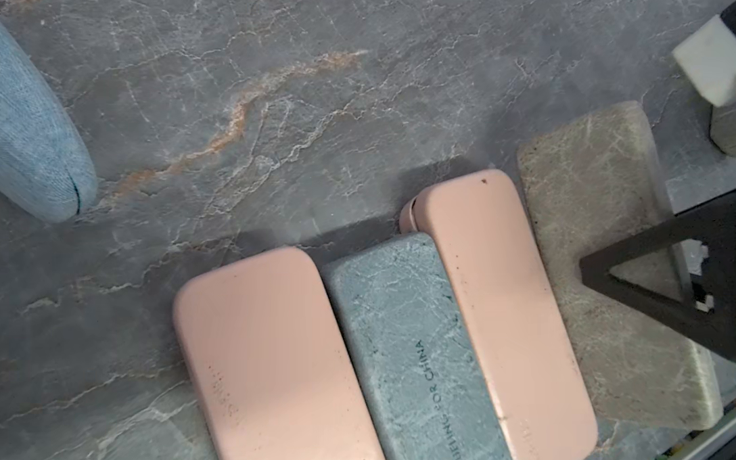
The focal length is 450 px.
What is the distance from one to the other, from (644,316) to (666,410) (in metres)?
0.051

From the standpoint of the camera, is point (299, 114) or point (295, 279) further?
point (299, 114)

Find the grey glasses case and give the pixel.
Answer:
(596,205)

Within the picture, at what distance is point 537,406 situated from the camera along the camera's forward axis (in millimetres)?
258

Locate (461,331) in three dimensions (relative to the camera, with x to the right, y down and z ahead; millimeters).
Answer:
(46, 49, 240)

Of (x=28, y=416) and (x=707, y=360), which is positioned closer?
(x=28, y=416)

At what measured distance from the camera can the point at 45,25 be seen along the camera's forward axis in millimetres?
205

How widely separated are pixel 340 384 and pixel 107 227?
0.128m

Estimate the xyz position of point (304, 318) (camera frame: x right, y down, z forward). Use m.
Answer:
(-0.030, 0.038, 0.205)

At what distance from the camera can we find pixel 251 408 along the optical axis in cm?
18.6

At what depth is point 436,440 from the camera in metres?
0.220

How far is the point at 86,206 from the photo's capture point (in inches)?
6.78

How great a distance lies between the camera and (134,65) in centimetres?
22.2

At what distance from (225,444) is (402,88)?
0.723 ft

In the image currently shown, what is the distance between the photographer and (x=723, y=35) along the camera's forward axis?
0.665ft

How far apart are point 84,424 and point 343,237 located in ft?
0.496

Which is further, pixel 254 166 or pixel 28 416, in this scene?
pixel 254 166

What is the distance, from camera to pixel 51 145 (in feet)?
0.482
